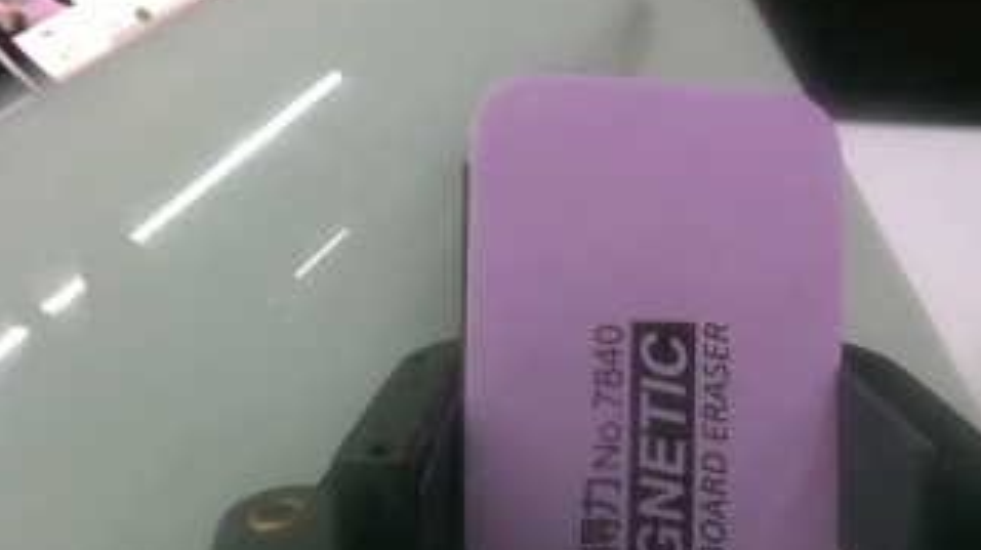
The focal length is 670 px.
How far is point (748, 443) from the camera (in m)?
0.081
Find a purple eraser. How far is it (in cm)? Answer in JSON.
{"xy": [653, 231], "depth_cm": 8.1}
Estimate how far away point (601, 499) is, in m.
0.078
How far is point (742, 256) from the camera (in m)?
0.083
